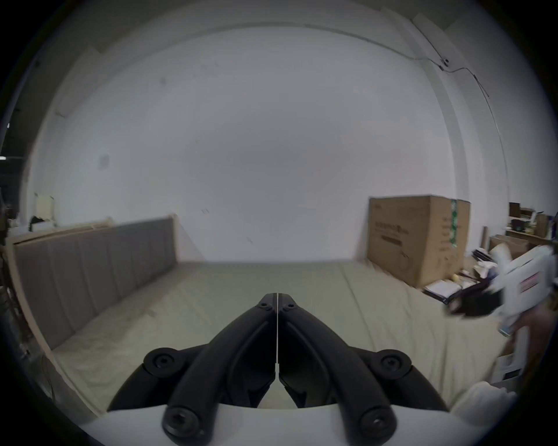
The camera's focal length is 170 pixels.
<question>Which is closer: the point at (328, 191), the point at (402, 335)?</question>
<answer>The point at (402, 335) is the nearer one.</answer>
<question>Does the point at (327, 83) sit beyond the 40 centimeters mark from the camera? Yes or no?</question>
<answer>yes</answer>
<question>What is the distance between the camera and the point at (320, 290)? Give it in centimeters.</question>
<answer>About 74.3 centimeters.</answer>
